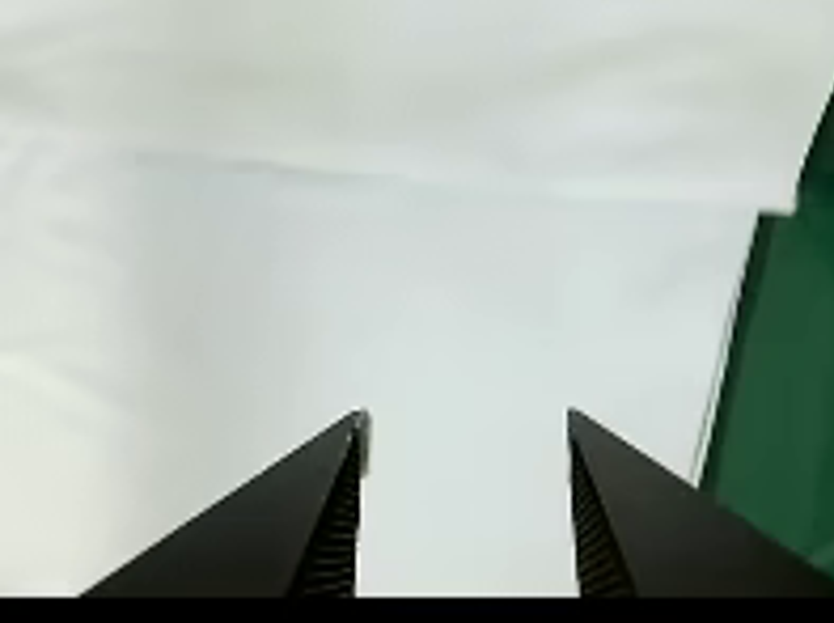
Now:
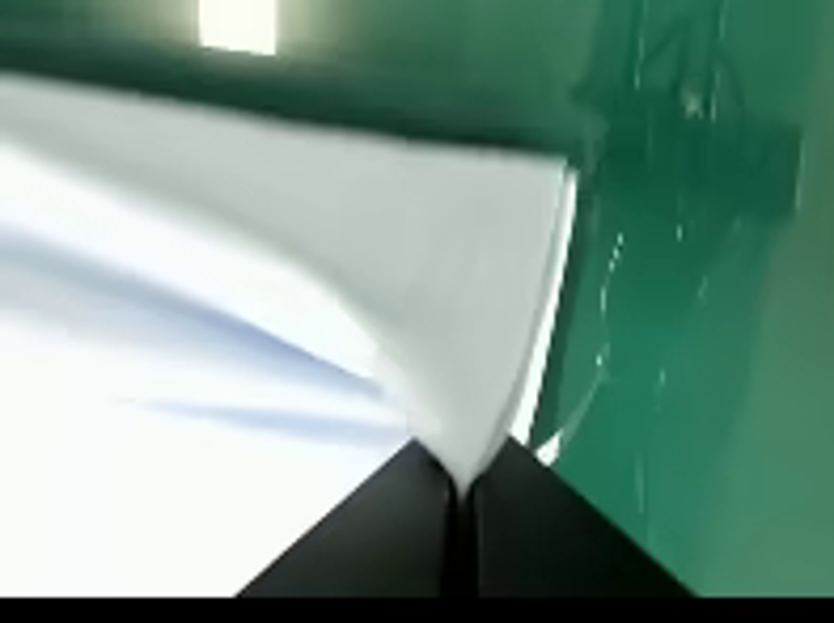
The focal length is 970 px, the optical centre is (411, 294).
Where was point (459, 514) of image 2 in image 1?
on the gripper
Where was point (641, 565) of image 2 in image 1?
on the gripper
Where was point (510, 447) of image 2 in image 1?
on the gripper
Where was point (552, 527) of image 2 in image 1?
on the gripper
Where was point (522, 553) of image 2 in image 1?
on the gripper
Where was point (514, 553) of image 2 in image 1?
on the gripper
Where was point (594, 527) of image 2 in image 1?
on the gripper
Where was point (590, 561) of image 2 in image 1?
on the gripper
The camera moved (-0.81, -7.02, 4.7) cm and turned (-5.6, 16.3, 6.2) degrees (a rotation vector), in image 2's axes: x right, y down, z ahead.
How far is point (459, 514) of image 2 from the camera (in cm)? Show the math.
Match in image 1: it moves with the camera, so can't triangulate
Depth ≈ 12.5 cm
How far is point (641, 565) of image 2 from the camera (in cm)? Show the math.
Match in image 1: it moves with the camera, so can't triangulate
Depth ≈ 11.3 cm
